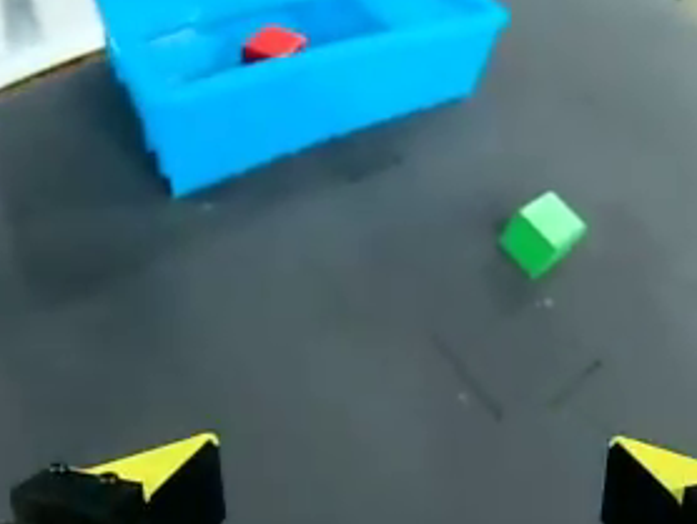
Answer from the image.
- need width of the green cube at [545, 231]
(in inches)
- 1.7 inches
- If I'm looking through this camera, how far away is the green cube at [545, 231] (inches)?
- 10.6 inches
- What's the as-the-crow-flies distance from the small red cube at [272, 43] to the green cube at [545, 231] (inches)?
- 7.8 inches
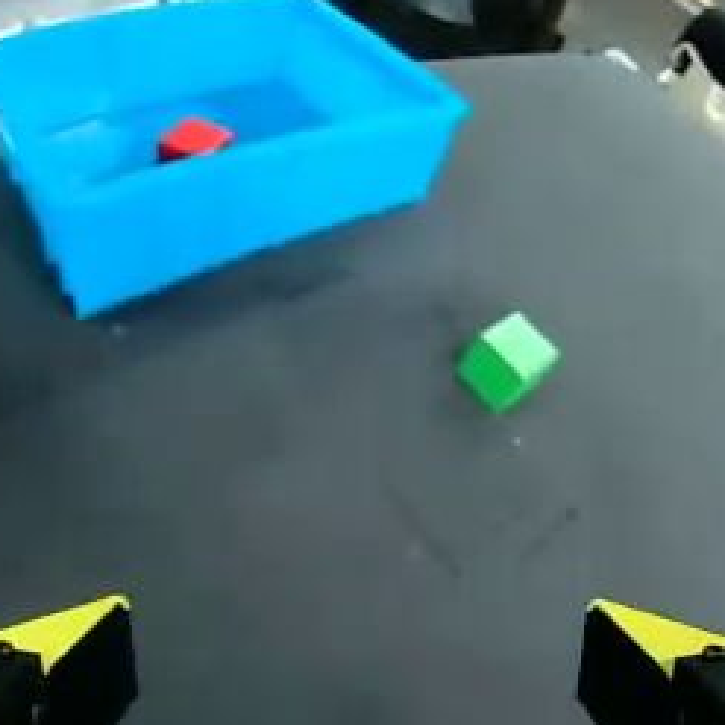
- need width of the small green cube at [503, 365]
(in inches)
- 1.7 inches
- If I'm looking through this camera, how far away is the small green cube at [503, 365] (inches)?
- 10.7 inches
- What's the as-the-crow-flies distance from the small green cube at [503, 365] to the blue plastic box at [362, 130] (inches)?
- 5.0 inches
